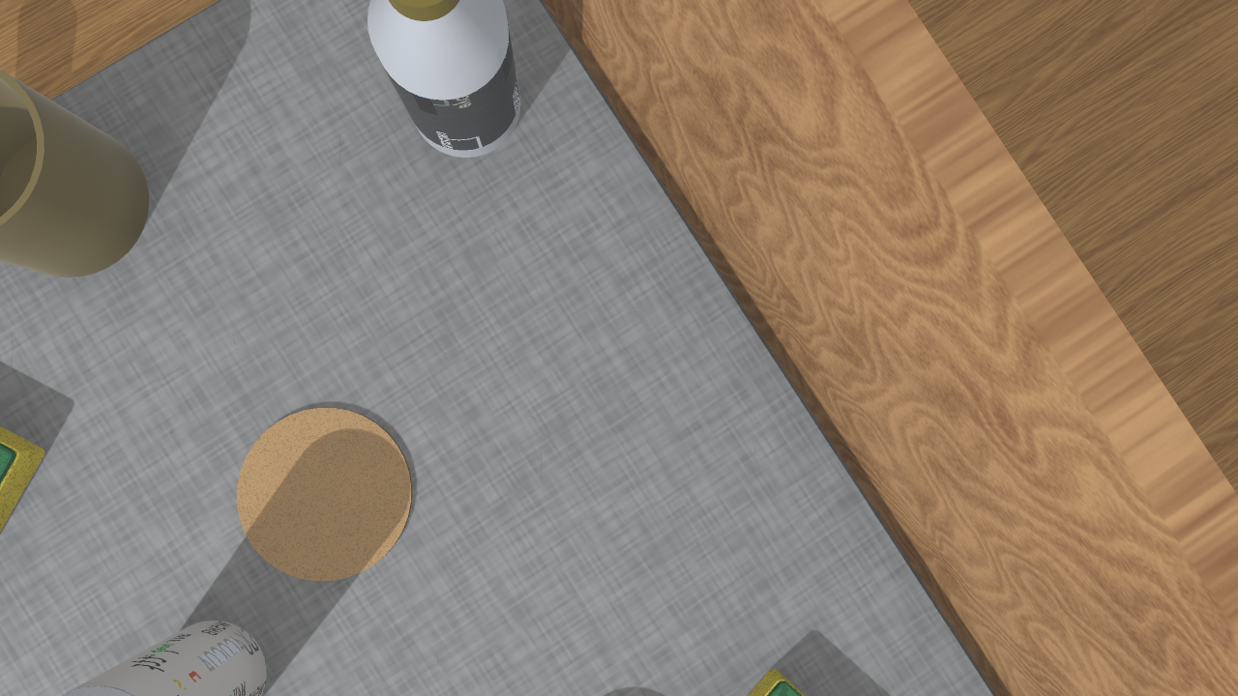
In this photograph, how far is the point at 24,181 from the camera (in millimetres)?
521

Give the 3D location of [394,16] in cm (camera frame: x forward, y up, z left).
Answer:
(39.6, 12.8, 8.7)

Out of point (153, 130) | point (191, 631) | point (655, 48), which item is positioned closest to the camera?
point (655, 48)

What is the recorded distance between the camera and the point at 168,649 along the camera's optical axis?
17.61 inches

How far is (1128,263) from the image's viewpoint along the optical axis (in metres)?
1.257

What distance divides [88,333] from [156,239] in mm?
58

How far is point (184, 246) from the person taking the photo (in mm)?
526

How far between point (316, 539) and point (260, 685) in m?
0.074

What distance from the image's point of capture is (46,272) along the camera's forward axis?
19.84 inches

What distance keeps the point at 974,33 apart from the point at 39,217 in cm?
112.7

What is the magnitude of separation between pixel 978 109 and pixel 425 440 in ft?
1.109

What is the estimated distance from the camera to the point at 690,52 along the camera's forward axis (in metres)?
0.397

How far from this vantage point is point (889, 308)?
361mm

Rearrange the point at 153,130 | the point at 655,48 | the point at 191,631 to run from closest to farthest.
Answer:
the point at 655,48 < the point at 191,631 < the point at 153,130

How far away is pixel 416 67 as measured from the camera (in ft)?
1.354

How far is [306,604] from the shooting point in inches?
20.35

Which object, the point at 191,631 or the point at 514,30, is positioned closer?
the point at 191,631

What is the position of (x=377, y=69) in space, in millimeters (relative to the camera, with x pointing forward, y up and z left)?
(537, 146, 126)

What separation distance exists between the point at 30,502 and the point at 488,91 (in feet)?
1.019

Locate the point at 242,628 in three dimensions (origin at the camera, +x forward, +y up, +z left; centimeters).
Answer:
(51.0, -13.9, 18.7)

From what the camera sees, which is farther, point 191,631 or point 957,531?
point 191,631

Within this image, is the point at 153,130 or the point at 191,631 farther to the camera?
the point at 153,130

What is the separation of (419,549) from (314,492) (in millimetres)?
60
